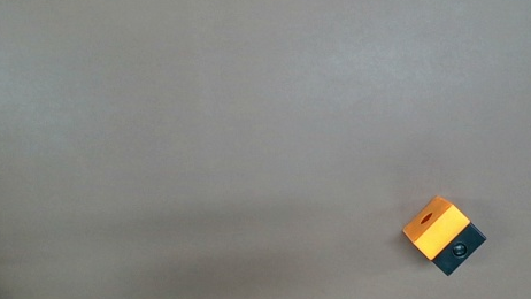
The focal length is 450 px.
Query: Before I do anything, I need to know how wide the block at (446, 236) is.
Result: ~0.089 metres
